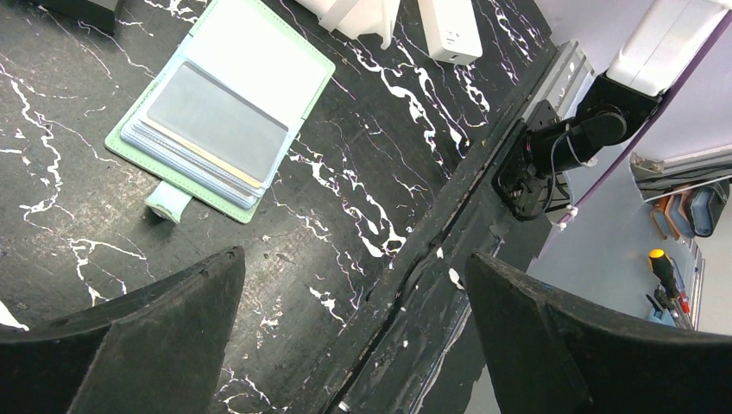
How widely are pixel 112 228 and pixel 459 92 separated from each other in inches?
14.86

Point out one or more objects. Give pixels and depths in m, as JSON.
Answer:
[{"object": "card holder", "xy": [220, 113], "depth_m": 0.261}]

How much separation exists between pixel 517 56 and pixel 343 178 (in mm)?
371

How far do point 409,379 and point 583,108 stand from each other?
34.1 cm

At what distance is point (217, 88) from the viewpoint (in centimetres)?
26.4

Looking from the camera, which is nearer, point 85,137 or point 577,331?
point 577,331

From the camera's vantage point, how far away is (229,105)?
0.266 meters

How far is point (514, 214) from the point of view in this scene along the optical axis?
455 mm

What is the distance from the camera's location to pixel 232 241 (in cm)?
26.7

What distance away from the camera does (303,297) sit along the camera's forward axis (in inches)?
11.36

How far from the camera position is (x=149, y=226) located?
23.9 cm

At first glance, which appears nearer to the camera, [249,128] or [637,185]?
[249,128]

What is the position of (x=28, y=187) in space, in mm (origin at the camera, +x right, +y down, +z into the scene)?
(-188, -13, 209)

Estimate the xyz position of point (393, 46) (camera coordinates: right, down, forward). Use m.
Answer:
(0.036, -0.175, 0.395)

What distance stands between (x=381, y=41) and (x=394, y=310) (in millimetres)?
271

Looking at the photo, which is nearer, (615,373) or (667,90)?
(615,373)

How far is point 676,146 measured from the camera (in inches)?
26.03

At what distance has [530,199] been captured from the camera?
0.470 meters
